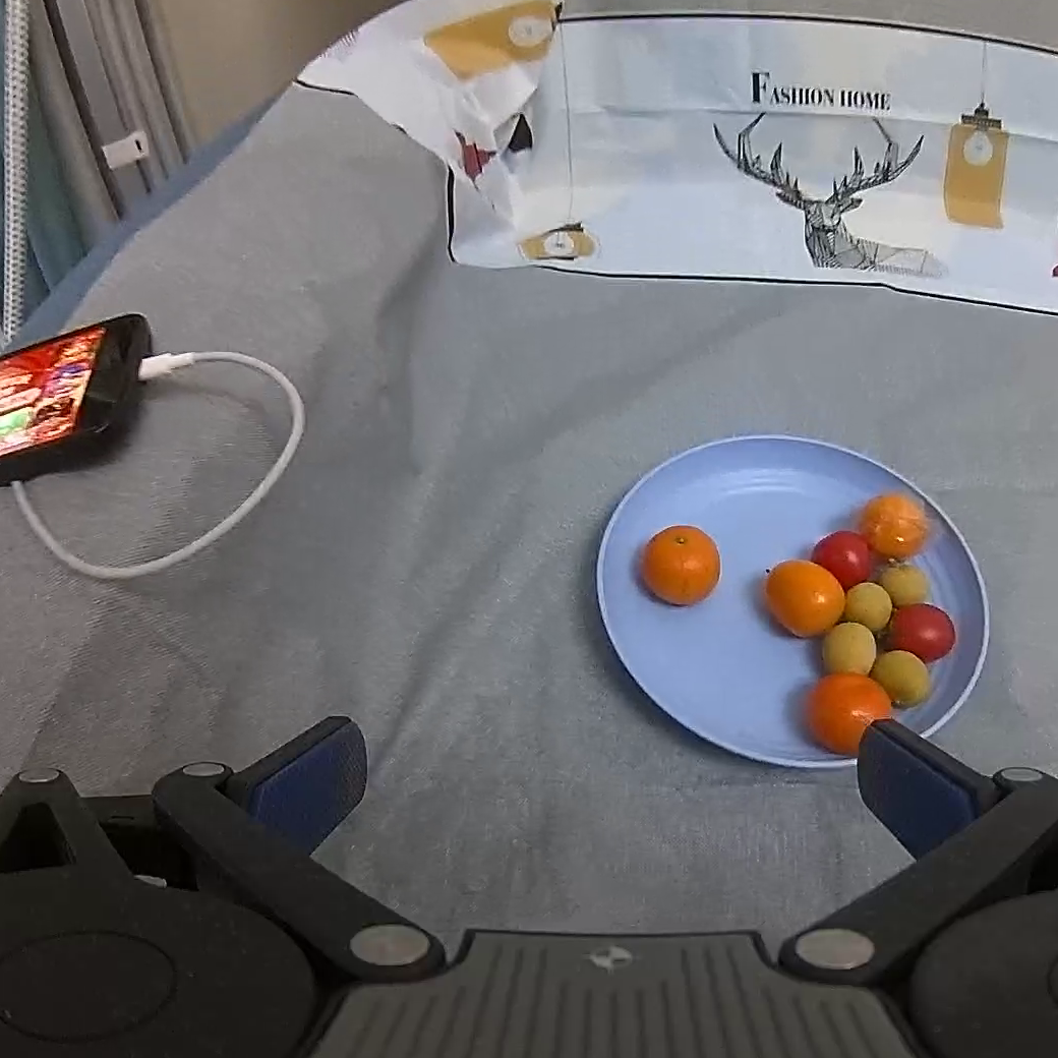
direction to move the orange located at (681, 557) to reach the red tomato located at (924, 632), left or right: right
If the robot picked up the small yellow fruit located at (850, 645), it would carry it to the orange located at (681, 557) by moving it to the left in the frame.
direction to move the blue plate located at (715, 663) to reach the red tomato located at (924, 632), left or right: right
